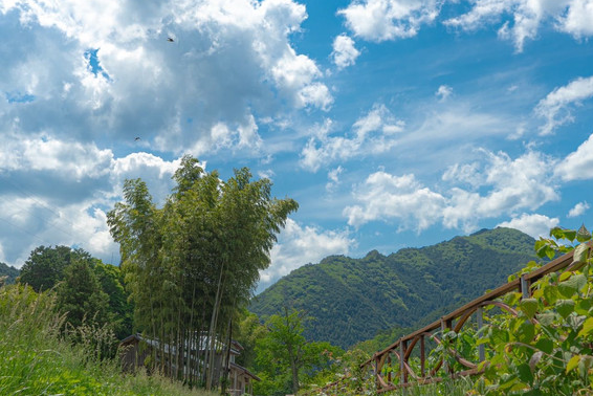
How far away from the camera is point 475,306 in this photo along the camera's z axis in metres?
5.01

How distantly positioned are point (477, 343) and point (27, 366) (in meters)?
3.43

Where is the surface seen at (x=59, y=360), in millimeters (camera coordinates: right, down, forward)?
(-2264, 1538, 5750)

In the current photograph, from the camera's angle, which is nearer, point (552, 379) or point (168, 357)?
point (552, 379)

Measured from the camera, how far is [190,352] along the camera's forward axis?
19922 millimetres

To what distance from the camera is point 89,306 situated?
3049 cm

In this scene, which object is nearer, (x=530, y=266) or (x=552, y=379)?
(x=552, y=379)

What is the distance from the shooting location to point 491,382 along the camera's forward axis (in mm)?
3515

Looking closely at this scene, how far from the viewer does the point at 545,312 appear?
292 cm

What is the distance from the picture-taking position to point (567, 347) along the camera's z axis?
286 cm

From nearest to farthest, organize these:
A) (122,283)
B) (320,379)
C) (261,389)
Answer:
1. (320,379)
2. (122,283)
3. (261,389)

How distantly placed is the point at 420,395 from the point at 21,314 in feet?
13.1

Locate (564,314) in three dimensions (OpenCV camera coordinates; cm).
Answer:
(120, 52, 279)

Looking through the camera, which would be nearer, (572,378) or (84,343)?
(572,378)

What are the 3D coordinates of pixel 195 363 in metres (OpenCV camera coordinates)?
(-3.37, 5.40, 20.13)

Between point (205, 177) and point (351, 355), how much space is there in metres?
7.47

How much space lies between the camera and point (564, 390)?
294cm

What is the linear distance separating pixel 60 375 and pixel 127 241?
1440 centimetres

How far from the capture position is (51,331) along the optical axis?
5.93 metres

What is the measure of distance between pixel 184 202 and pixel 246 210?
6.41ft

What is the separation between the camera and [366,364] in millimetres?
9941

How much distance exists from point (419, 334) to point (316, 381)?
484 inches

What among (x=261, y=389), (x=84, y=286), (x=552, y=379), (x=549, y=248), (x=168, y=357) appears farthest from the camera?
(x=261, y=389)
